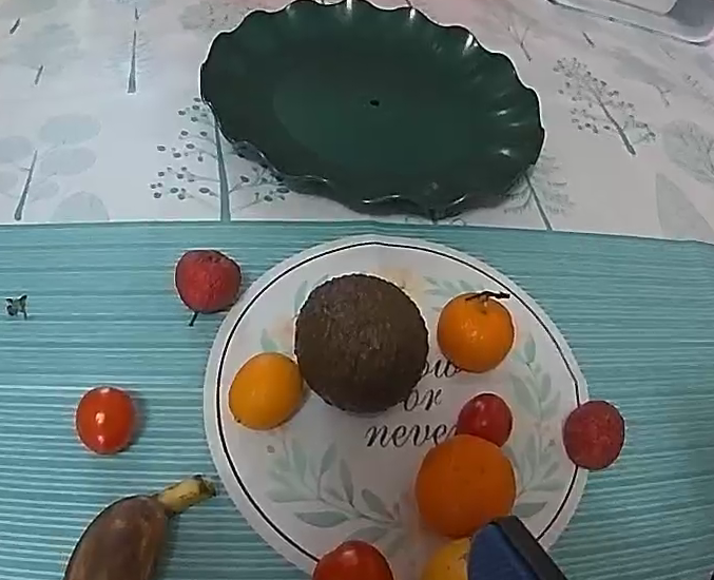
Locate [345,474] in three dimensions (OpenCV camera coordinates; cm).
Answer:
(-0.4, 8.5, 29.3)

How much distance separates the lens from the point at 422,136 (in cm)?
44.3

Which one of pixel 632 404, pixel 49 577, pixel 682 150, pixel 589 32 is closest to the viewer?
pixel 49 577

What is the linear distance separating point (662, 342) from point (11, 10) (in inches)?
23.74

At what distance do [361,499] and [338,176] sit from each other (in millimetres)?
198

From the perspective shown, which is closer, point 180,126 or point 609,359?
point 609,359

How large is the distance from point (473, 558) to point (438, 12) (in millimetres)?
564

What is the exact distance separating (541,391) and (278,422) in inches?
5.74

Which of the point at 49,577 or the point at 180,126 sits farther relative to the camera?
the point at 180,126

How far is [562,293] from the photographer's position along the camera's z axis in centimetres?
38.6

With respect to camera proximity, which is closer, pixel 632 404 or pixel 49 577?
pixel 49 577

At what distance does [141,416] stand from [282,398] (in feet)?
0.229

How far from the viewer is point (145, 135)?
0.413m

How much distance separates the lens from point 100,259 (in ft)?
1.132

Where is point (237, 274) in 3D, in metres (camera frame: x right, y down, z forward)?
(-0.061, -0.008, 0.329)

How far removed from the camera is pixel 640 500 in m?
0.311

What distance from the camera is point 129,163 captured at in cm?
39.5

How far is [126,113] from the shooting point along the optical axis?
1.400 ft

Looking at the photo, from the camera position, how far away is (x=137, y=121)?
0.422m

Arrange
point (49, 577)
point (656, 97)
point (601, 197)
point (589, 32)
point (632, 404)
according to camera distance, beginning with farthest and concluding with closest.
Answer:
point (589, 32), point (656, 97), point (601, 197), point (632, 404), point (49, 577)

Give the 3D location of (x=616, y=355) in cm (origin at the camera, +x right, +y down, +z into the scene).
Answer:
(15.7, 3.5, 36.4)

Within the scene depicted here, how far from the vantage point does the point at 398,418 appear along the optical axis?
0.316 meters

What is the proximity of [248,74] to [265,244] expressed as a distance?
6.10 inches
